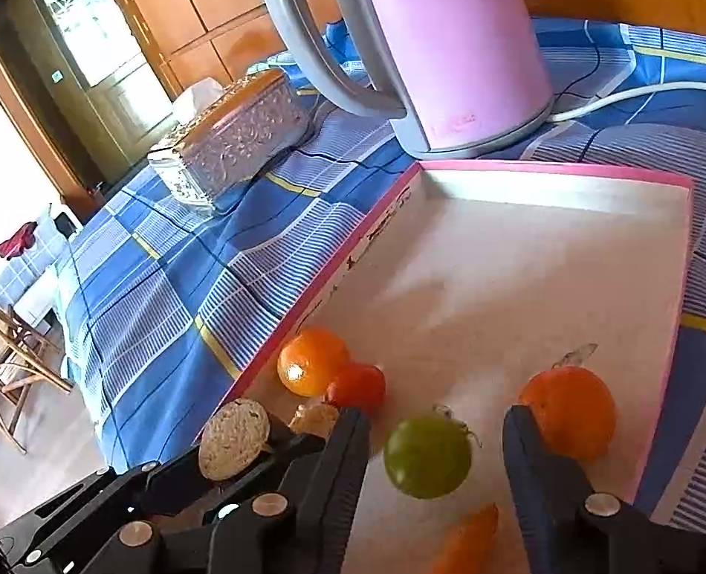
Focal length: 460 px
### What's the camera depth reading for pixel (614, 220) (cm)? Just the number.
22.8

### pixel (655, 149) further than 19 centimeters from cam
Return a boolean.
true

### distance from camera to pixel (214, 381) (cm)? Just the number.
28.8

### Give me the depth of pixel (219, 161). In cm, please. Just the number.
47.1

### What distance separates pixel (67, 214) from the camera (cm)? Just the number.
193.9

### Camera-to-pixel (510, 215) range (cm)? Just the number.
27.3

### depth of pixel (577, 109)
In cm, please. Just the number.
31.9

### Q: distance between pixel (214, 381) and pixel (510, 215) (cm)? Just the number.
21.9

